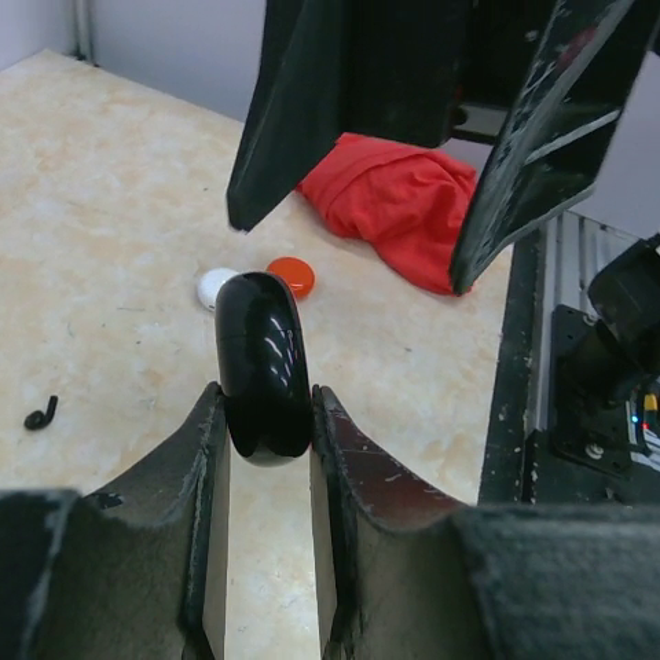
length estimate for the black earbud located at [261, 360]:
1.8 in
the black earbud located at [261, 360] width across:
0.8 in
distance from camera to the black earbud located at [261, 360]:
4.6 in
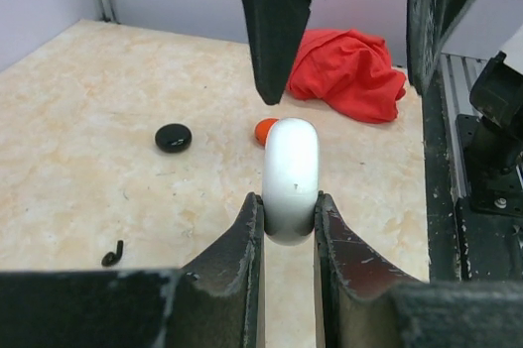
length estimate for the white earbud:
1.8 in
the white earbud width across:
0.7 in
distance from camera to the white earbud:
5.2 in
